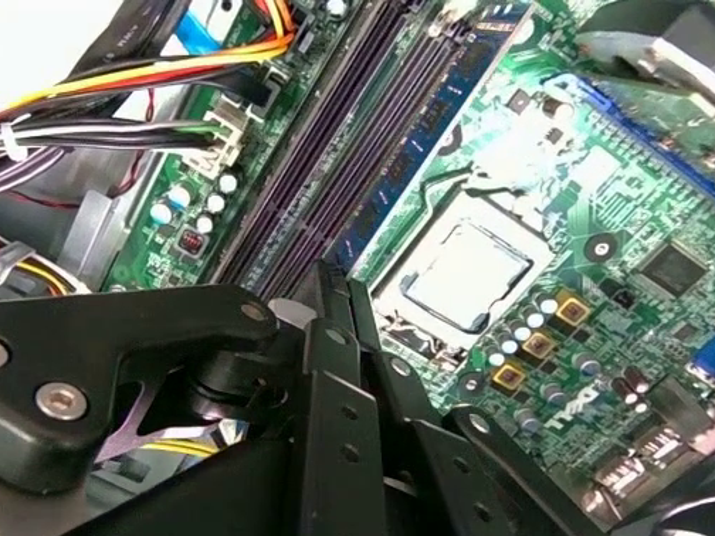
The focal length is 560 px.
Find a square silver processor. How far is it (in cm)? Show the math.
Location: (475, 258)
Edge pixels: (415, 327), (510, 216)
Size in pixels = √((510 − 415)² + (327 − 216)²) = 146 px
Physical size ≈ 5.5 cm
Depth = focal length × physical size / size in pixels = 560 × 5.5 / 146 = 21.1 cm
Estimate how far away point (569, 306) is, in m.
0.217
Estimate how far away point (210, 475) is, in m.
0.079
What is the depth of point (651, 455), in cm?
25.1
